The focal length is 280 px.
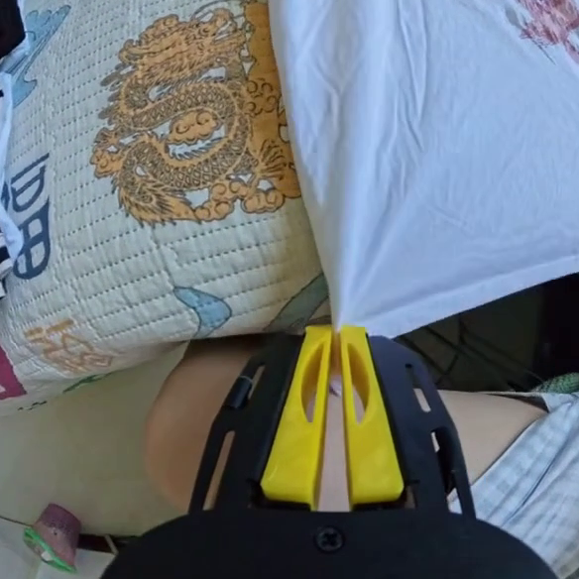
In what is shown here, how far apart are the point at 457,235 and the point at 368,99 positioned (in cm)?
10.6

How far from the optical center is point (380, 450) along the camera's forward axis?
0.062 meters

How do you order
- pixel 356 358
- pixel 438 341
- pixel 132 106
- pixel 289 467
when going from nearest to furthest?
pixel 289 467 → pixel 356 358 → pixel 132 106 → pixel 438 341

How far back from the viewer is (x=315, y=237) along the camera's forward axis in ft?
0.485

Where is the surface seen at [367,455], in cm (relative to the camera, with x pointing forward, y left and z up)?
(6.2, -1.9, -4.3)

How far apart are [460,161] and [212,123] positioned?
0.510 feet

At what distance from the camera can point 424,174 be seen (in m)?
0.151

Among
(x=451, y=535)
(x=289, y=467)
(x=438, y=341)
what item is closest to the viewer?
(x=451, y=535)

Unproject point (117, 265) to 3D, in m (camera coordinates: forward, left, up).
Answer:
(0.144, 0.098, 0.015)

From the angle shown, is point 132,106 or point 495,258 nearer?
point 132,106

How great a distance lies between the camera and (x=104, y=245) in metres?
0.142

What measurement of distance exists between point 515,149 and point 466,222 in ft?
0.261

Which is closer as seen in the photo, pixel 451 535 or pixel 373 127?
pixel 451 535

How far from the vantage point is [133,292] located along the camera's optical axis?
150mm

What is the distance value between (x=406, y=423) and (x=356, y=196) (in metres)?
0.115

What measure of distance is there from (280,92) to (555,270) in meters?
0.280

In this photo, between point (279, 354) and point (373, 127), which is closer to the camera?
point (279, 354)

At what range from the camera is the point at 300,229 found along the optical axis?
6.17 inches

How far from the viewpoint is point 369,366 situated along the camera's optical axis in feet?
0.299

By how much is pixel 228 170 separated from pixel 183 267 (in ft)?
0.189

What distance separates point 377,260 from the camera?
15.9cm

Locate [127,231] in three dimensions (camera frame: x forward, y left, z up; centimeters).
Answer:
(14.2, 9.1, 3.3)

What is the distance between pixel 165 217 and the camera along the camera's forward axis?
144 millimetres
